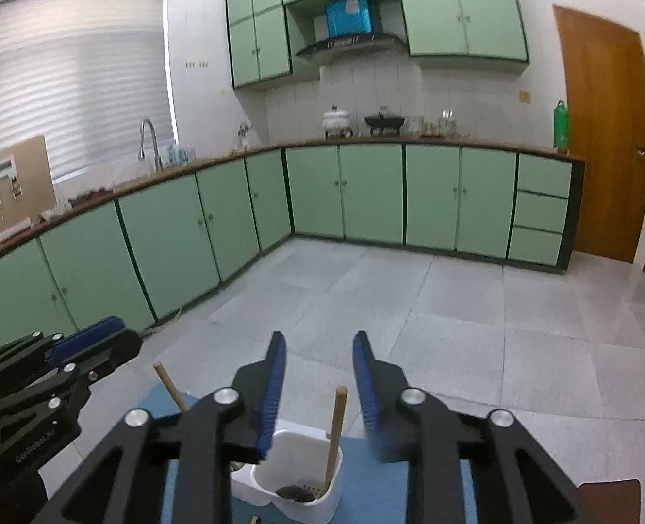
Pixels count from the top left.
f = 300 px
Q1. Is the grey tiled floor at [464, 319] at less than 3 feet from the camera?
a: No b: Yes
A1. a

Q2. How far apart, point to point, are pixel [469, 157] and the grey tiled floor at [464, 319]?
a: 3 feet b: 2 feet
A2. a

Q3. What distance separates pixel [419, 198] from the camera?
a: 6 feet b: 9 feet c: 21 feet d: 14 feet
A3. a

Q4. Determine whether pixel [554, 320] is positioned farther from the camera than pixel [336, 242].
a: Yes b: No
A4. b

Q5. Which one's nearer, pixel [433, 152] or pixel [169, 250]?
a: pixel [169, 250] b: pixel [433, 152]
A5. a

